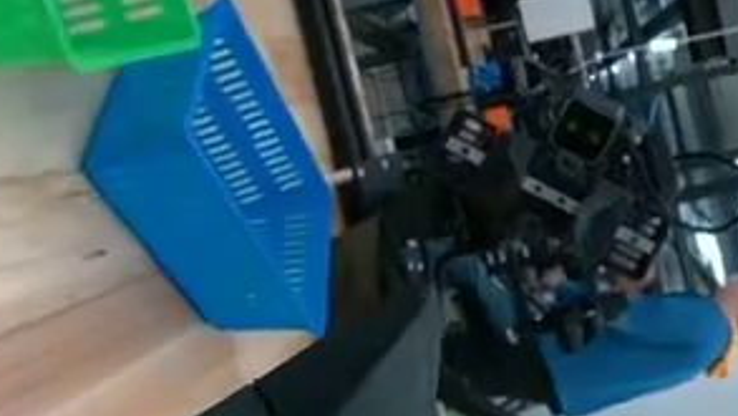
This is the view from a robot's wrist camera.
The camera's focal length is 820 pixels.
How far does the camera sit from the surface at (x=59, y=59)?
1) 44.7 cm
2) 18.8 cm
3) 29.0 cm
3
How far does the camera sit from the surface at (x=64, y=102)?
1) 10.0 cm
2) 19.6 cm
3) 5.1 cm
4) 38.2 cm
4
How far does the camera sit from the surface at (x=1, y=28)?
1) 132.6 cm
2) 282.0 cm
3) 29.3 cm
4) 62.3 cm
3
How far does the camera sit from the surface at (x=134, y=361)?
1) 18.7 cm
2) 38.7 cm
2
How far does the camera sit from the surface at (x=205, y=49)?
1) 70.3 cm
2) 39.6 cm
2
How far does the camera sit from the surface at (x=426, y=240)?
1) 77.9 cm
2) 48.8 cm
1
